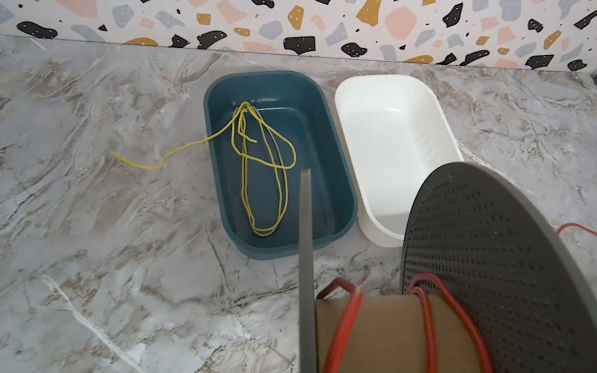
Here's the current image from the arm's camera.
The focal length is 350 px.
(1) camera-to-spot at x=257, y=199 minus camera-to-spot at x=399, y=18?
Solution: -12.2 centimeters
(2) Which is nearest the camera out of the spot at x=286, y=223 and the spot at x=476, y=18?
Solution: the spot at x=286, y=223
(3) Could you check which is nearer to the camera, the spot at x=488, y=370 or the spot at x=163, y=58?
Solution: the spot at x=488, y=370
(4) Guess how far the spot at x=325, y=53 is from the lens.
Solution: 65.0 centimeters
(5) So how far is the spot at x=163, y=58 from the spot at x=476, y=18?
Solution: 53.1 centimeters
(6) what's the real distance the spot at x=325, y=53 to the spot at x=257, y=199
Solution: 31.3 centimeters
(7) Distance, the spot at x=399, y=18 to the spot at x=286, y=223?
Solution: 38.7 centimeters
